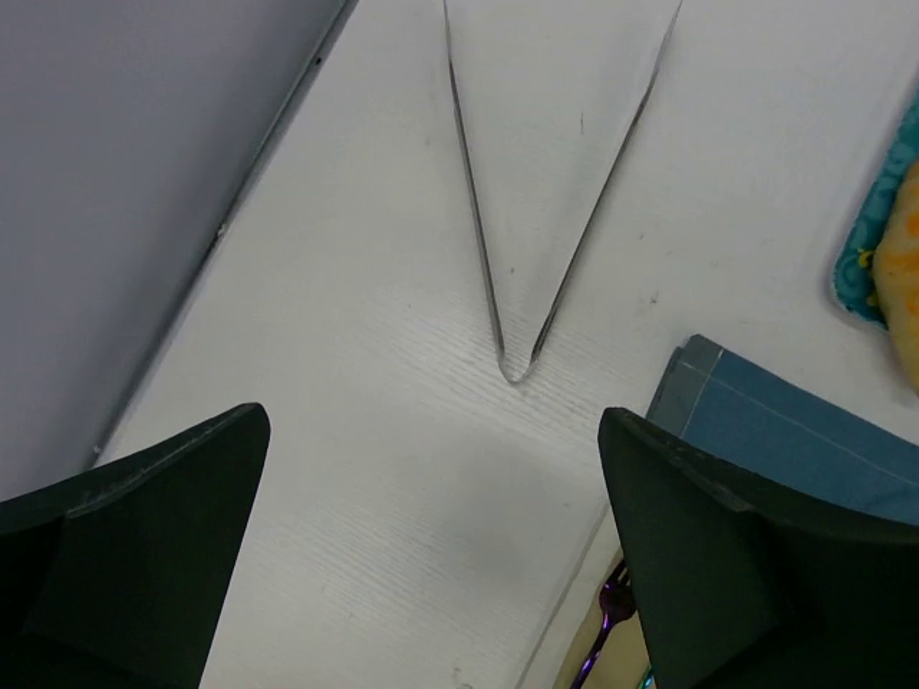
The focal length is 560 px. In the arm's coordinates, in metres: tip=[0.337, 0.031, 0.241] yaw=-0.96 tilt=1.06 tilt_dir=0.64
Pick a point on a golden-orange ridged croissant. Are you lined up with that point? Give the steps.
Golden-orange ridged croissant: pixel (895, 269)
Where the gripper would land if lowered straight down: (462, 439)
Offset right in the image ≈ 0.251 m
Offset up in the image ≈ 0.097 m
Image right, in the arm's axes = (cos(yaw), sin(yaw)) = (cos(-0.96), sin(-0.96)) = (0.574, -0.819)
Image up, in the arm's axes = (-sin(yaw), cos(yaw)) = (0.819, 0.574)
Move = offset right × image right + offset up × image up = 0.251 × (0.574, -0.819) + 0.097 × (0.819, 0.574) = (0.224, -0.150) m
Goal = tip + move = (0.337, 0.031) + (0.224, -0.150) = (0.561, -0.119) m
Length of the move = √(0.224² + (-0.150)²) = 0.270 m
Lined up (within 0.02 m)? 0.270 ≥ 0.02, so no
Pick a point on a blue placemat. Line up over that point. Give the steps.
Blue placemat: pixel (853, 286)
Where the gripper would land if lowered straight down: (462, 439)
Offset right in the image ≈ 0.249 m
Offset up in the image ≈ 0.097 m
Image right, in the arm's axes = (cos(yaw), sin(yaw)) = (cos(-0.96), sin(-0.96)) = (0.574, -0.819)
Image up, in the arm's axes = (-sin(yaw), cos(yaw)) = (0.819, 0.574)
Move = offset right × image right + offset up × image up = 0.249 × (0.574, -0.819) + 0.097 × (0.819, 0.574) = (0.222, -0.148) m
Goal = tip + move = (0.337, 0.031) + (0.222, -0.148) = (0.559, -0.117) m
Length of the move = √(0.222² + (-0.148)²) = 0.267 m
Lined up to begin with (within 0.02 m)? 0.267 ≥ 0.02, so no
